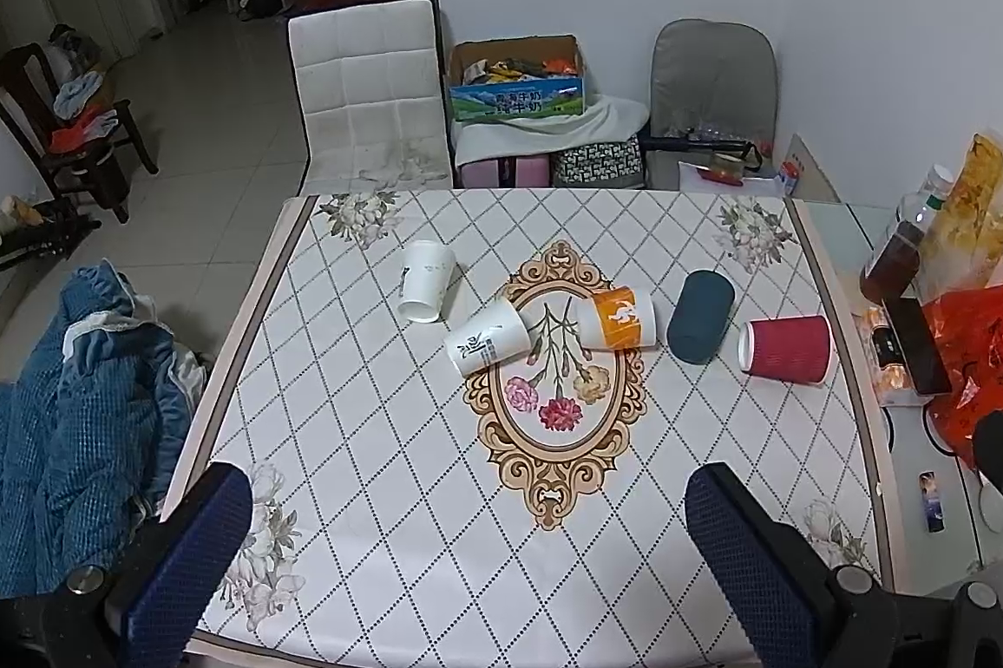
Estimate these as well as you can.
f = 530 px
To guide a person at the camera from the white chair near (x=367, y=103) to the orange cup near (x=616, y=318), do I say go right or left?
A: left B: right
B: right
To set a cup at the far left of the pair in the image, next to which object should it go, the dark teal cup near (x=701, y=303) or the white printed cup near (x=488, y=337)?
A: the dark teal cup B: the white printed cup
B: the white printed cup
If this photo were printed on clear film and viewed from the back, would the orange cup near (x=616, y=318) be on the left or right of the white chair near (x=367, y=103)?
A: left B: right
A: left
Trimming the picture from its left side, which would disappear sooner: the red ribbed cup near (x=788, y=350) or the white printed cup near (x=488, y=337)?
A: the red ribbed cup B: the white printed cup
B: the white printed cup
After flipping this image so left swaps with right, is the dark teal cup near (x=701, y=303) on the left or right?
A: left B: right
A: left
